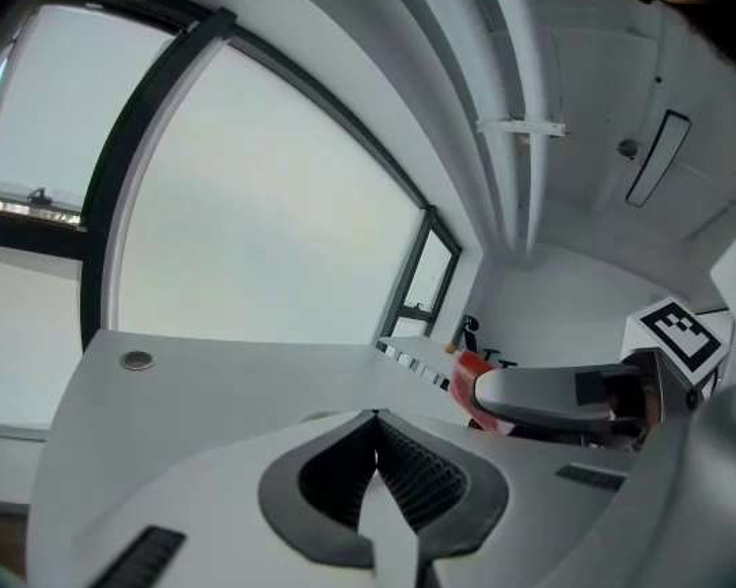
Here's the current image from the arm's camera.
Seen from the camera, the spot at pixel (x=401, y=321) lies at a depth of 71in.
Out of the spot at pixel (x=253, y=184) and the spot at pixel (x=414, y=147), the one further from the camera is the spot at pixel (x=414, y=147).
Of the two, the spot at pixel (x=421, y=204) and the spot at pixel (x=313, y=174), the farther is the spot at pixel (x=421, y=204).
The spot at pixel (x=545, y=190) appears at a camera distance of 40in.
The 3D distance between the spot at pixel (x=253, y=184) and the spot at pixel (x=295, y=289) comes to 20in.
Measured from the camera, the spot at pixel (x=295, y=289) is 39in away.
